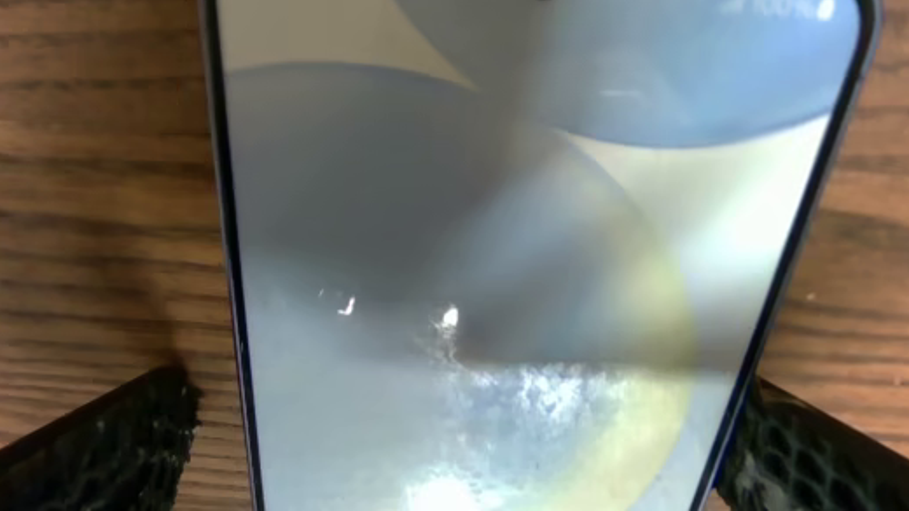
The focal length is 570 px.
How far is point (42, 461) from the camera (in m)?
0.06
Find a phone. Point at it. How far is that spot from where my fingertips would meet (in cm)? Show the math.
Where the fingertips would meet: at (451, 398), depth ≈ 9.5 cm
Phone: at (532, 105), depth ≈ 6.9 cm
Ahead = object depth - fingertip depth = 6.9 - 9.5 = -2.6 cm
Right of the fingertips ≈ 1.0 cm
Down from the fingertips ≈ -4.5 cm
Total distance = sqrt(ahead^2 + right^2 + down^2) = sqrt((-2.6)^2 + 1.0^2 + (-4.5)^2) = 5.3 cm
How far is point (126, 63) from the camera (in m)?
0.07
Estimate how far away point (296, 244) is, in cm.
7.8
